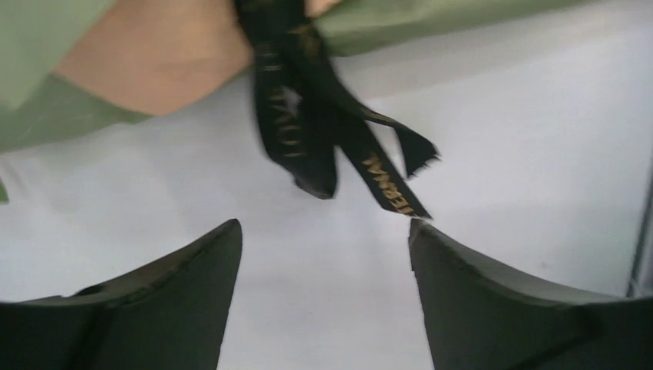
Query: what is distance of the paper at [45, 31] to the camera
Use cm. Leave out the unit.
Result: 11.8
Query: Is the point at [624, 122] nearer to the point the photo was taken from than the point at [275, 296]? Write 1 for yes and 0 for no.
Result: 1
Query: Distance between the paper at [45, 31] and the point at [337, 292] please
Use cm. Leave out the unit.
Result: 24.9
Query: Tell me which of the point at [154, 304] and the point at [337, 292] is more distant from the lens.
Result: point at [337, 292]
